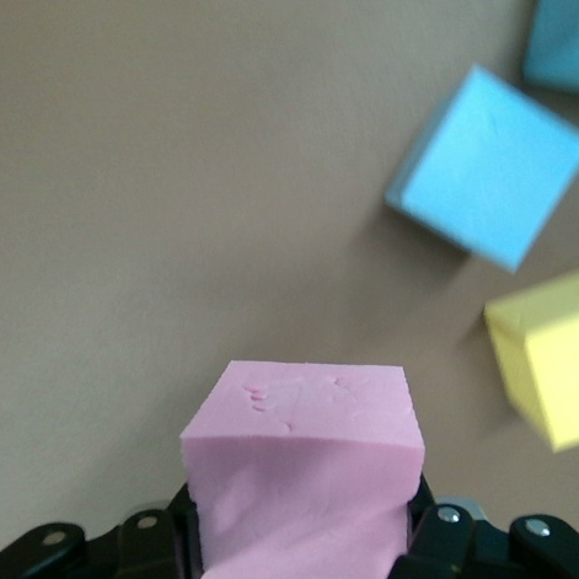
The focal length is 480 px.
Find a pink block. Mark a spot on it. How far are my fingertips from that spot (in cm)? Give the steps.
Where the fingertips would meet: pixel (309, 470), depth: about 16.4 cm
Pink block: pixel (304, 454), depth: about 12.5 cm
Forward = object depth - fingertip depth = 12.5 - 16.4 = -3.9 cm
Right of the fingertips: about 0.1 cm
Down from the fingertips: about -1.8 cm
Straight-line distance = sqrt(forward^2 + right^2 + down^2) = sqrt((-3.9)^2 + 0.1^2 + (-1.8)^2) = 4.3 cm
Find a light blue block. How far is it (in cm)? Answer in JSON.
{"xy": [487, 172], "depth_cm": 20.2}
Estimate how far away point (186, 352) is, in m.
0.275
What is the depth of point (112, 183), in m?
0.252
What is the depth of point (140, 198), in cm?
25.5
